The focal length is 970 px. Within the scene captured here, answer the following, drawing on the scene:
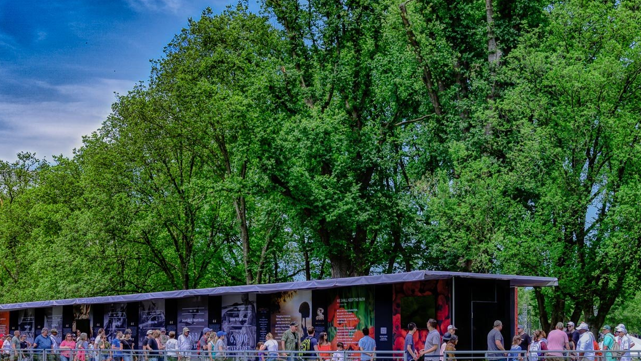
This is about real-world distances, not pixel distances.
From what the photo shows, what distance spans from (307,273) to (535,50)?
65.5 ft

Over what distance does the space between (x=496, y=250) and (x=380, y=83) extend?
33.9 feet

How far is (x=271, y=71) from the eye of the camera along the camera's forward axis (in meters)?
42.2

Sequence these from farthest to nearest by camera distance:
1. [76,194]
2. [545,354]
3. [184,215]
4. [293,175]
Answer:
[76,194] > [184,215] > [293,175] > [545,354]

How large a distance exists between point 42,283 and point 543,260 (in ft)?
96.9

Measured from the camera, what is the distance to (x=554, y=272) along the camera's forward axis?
33937mm

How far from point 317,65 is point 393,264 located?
9445 millimetres

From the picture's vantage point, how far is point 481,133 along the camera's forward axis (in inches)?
1408

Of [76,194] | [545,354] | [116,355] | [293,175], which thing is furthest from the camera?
[76,194]

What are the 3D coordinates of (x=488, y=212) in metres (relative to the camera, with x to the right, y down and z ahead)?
(5.77, 1.08, 33.69)

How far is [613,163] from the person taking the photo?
34367 mm

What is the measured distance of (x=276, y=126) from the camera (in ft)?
139

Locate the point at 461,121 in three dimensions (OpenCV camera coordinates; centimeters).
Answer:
(532, -223, 3698)

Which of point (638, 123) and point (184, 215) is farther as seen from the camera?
point (184, 215)

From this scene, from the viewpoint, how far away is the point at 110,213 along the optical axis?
49.1 meters

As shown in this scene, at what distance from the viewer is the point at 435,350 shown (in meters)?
21.3

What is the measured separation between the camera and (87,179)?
5109cm

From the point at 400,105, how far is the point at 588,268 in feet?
39.5

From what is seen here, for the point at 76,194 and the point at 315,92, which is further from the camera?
the point at 76,194

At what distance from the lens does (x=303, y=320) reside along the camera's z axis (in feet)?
91.9

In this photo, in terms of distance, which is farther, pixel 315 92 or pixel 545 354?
pixel 315 92

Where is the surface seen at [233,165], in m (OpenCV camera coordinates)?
(-4.02, -0.71, 44.91)

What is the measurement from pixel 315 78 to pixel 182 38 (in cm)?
1007
